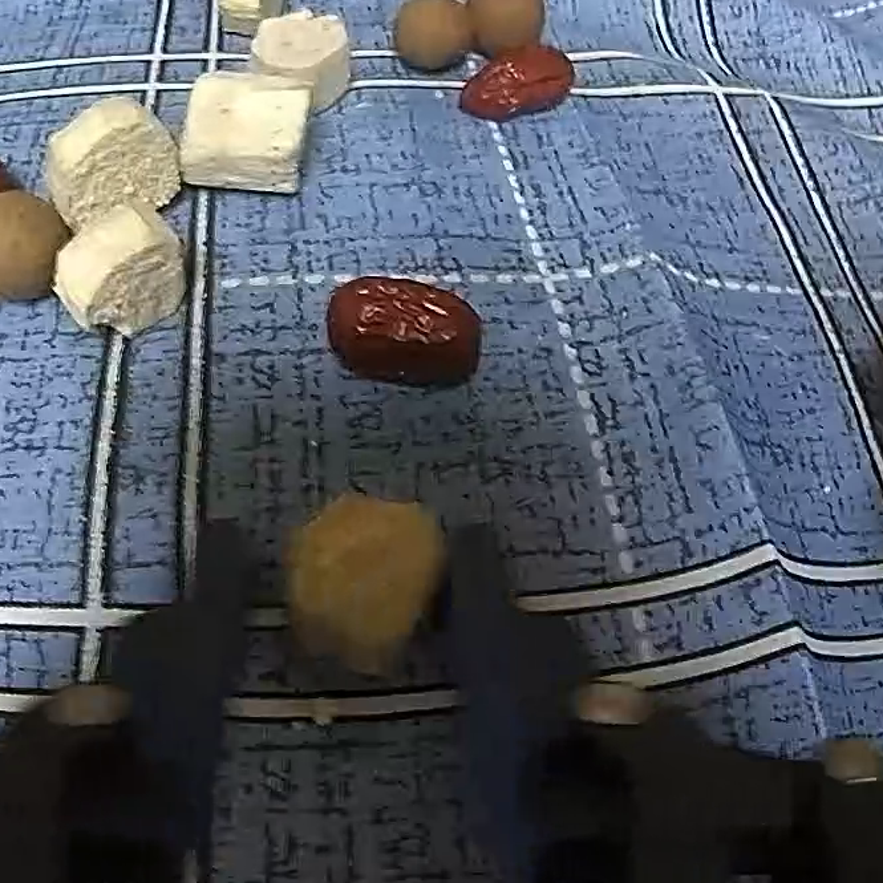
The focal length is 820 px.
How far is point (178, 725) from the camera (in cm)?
7.8
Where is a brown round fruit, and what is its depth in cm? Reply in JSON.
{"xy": [15, 246], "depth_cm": 14.7}
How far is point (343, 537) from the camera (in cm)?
11.4
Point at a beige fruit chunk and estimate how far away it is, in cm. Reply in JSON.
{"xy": [364, 584], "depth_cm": 10.9}
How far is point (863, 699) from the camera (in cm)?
10.8
